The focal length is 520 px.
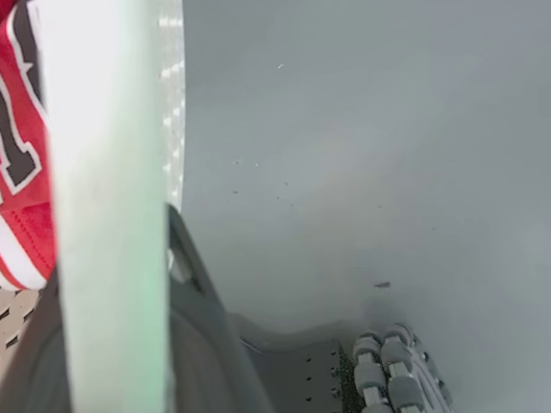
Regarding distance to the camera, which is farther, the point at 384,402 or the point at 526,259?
the point at 526,259

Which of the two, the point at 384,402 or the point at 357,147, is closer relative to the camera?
the point at 384,402

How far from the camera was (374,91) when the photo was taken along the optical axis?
0.428 meters

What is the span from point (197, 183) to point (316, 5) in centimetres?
17.1

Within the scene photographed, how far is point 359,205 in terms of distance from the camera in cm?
46.1

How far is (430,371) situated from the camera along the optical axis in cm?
47.7

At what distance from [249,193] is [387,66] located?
0.475 feet

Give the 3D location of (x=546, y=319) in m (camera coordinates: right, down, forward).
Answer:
(0.211, 0.091, 0.492)

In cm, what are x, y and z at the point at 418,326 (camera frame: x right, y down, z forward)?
(11.7, 10.3, 49.7)

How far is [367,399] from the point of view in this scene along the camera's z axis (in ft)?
1.166

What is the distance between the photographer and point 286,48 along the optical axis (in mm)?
419

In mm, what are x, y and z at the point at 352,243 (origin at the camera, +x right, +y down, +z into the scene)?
(61, 30, 472)

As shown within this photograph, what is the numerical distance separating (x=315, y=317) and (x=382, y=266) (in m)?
0.074

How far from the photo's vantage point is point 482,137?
439 millimetres

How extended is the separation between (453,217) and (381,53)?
0.470 ft

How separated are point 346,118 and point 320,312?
6.89 inches

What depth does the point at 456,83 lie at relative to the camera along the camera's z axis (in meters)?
0.426

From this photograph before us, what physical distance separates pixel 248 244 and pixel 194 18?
0.201 m

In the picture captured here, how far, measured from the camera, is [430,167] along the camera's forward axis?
1.472ft

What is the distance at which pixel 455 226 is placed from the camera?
1.528 feet
